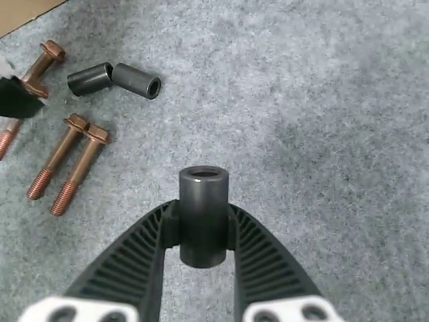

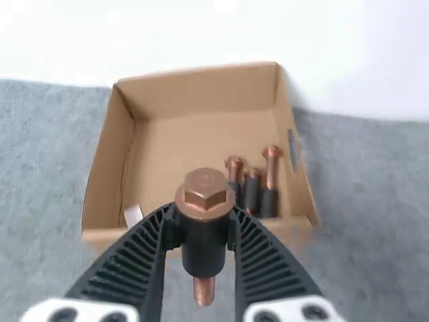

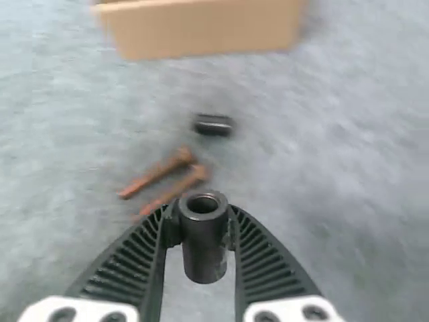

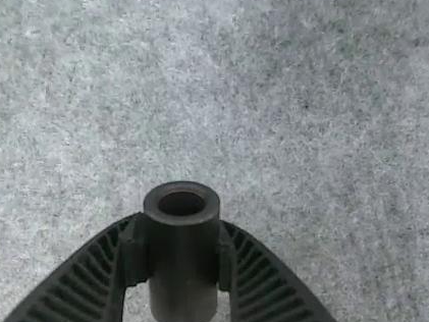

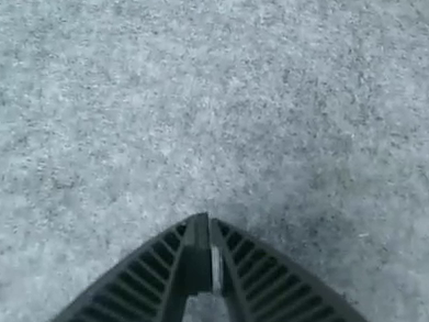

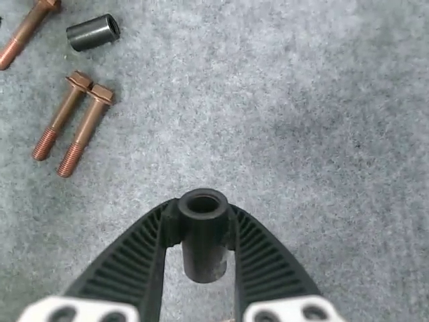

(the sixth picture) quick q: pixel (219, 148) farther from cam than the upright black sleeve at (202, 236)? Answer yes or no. yes
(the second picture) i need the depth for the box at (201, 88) 36.4 centimetres or so.
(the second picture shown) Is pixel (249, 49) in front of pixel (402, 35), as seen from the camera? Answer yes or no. no
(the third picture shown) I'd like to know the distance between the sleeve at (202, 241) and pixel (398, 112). Close to 23.6 centimetres.
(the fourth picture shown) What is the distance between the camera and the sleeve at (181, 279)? It's 12.3 centimetres away.
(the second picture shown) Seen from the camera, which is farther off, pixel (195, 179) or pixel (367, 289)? Pixel (367, 289) is deeper.
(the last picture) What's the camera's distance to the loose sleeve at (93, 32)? About 21.8 centimetres from the camera.
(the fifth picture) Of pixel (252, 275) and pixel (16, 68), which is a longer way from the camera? Pixel (16, 68) is deeper.
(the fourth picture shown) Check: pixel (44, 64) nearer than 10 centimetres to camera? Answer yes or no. no
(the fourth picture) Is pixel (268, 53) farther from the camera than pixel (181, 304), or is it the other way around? Pixel (268, 53).
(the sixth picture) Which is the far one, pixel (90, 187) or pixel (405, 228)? The farther one is pixel (90, 187).
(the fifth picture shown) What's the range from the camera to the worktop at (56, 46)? Maybe 19.4 centimetres.
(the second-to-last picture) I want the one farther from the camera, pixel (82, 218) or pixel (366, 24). Pixel (366, 24) is further.
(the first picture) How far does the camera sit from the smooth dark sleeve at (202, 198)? Looks like 11.3 centimetres.
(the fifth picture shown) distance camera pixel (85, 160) Roughly 17.9 centimetres from the viewpoint.
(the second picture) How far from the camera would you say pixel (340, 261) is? That's 28.1 centimetres.
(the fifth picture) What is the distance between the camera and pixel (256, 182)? Close to 18.6 centimetres.
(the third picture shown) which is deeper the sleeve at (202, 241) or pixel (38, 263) Probably pixel (38, 263).
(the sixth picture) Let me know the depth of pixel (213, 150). 21.7 centimetres, roughly.
